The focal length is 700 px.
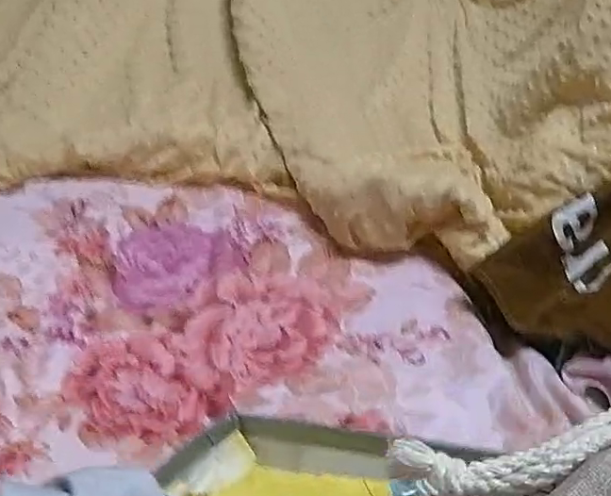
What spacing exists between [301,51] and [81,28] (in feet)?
0.967

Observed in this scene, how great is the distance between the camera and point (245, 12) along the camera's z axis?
0.920 meters

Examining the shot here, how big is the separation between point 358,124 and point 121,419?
1.537 feet

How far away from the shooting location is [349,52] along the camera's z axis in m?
0.939

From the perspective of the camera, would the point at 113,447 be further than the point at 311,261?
No

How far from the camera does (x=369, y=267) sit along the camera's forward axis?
0.703 metres

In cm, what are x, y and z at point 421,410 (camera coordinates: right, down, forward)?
(9.1, 12.8, 53.7)

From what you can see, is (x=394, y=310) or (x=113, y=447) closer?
(x=113, y=447)

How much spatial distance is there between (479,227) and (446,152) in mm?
160

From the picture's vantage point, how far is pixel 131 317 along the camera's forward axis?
2.037 ft

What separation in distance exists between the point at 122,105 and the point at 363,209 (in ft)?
1.077

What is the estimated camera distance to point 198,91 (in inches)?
33.34

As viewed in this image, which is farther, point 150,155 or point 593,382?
point 150,155

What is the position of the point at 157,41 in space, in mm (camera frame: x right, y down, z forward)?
(-202, -278, 893)

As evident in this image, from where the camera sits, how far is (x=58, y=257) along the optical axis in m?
0.655

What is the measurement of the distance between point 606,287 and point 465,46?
52.1 centimetres

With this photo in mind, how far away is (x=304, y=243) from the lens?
2.369 feet

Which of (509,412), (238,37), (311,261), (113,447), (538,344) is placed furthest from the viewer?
(238,37)

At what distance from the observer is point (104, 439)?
1.559ft

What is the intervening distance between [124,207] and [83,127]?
135 millimetres

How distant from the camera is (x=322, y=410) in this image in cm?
53.6

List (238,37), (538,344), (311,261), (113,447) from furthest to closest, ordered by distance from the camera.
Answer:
1. (238,37)
2. (311,261)
3. (538,344)
4. (113,447)

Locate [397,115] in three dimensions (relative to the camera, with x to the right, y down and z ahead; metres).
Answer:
(0.113, -0.172, 0.890)
